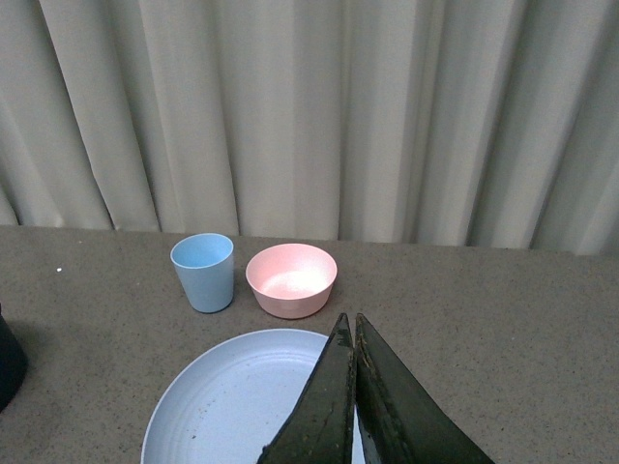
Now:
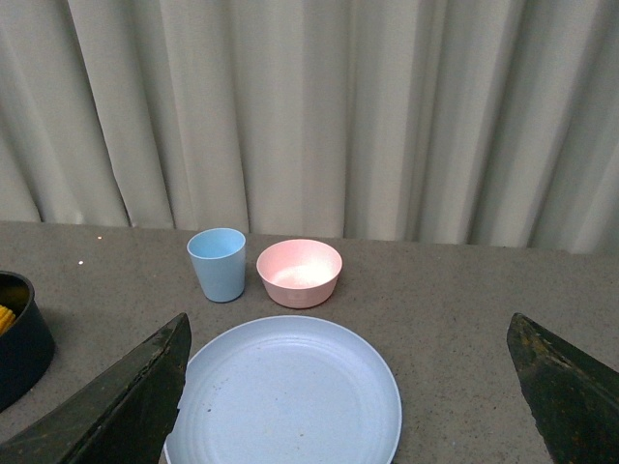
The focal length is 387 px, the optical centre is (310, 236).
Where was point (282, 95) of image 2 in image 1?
[272, 90]
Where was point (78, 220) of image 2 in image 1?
[58, 223]
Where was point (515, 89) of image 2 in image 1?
[519, 83]
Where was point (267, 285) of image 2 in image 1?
[257, 294]
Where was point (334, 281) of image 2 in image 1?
[328, 290]
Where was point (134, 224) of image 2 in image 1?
[118, 227]
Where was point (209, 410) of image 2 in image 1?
[193, 437]
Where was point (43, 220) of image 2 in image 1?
[20, 223]
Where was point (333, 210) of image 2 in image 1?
[327, 211]
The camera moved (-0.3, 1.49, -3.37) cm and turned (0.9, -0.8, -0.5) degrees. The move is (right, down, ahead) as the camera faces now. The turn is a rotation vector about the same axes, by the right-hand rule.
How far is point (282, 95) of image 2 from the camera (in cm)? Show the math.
Match in image 1: (272, 90)
Lens distortion: small
Without the rotation = (272, 90) rotated by (-0.9, 0.8, 0.5) degrees = (279, 97)
Disparity in x = 279 - 282 = -3 px, too small to triangulate
Depth by eye ≈ 56.5 cm
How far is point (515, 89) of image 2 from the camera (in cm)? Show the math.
Match in image 1: (519, 83)
Lens distortion: small
Without the rotation = (519, 83) rotated by (-0.9, 0.8, 0.5) degrees = (526, 91)
Disparity in x = 526 - 515 = 11 px
Pixels from centre = 526 - 310 = 216 px
Depth = (focal length · move right - pixels from centre · move ahead) / disparity = (387 · (-0.3) - 216 · (-3.37)) / 11 = (-116.1 - (-727.92)) / 11 = 611.82 / 11 = 55.6 cm
